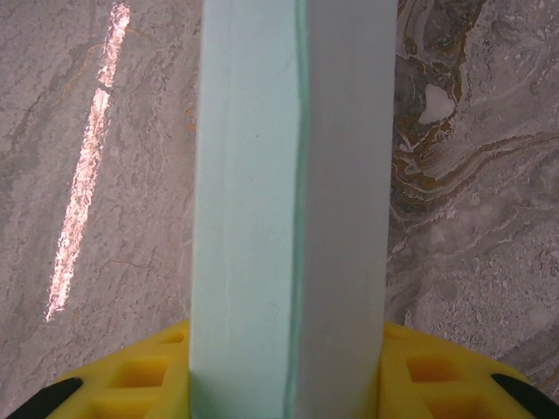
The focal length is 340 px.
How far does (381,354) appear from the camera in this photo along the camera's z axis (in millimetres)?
71

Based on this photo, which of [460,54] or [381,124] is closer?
[381,124]

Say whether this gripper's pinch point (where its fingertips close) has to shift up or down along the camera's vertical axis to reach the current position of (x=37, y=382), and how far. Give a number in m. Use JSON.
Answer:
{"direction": "down", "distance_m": 0.047}

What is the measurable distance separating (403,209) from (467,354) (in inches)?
4.49

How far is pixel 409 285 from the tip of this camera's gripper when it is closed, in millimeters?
106

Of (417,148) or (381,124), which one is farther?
(417,148)

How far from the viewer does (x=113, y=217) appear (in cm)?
16.5

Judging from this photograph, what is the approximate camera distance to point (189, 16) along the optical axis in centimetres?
16.8

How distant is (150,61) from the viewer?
6.56 inches

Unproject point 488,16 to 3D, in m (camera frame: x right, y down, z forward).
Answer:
(0.112, -0.104, 0.182)

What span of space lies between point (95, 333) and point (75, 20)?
152 mm

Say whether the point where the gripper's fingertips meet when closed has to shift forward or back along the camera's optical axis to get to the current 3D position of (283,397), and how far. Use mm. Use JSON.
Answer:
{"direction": "back", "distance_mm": 30}

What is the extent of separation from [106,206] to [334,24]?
0.458 ft

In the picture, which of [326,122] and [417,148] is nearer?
[326,122]

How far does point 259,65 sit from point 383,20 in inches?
1.15

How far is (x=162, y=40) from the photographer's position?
0.549ft

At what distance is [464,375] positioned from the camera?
62 mm

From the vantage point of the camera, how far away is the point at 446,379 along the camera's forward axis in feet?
0.209

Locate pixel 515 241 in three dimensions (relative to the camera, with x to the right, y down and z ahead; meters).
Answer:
(0.127, 0.017, 0.182)

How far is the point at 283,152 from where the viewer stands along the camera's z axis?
0.066 metres

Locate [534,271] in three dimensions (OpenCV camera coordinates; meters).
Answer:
(0.137, 0.034, 0.183)

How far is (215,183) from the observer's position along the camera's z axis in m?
0.068

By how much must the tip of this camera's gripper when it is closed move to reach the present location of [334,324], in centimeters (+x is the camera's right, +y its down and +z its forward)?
(0.9, -1.3, -2.7)

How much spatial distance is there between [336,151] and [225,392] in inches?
2.03

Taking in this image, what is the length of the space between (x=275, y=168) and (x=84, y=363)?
6.22 inches
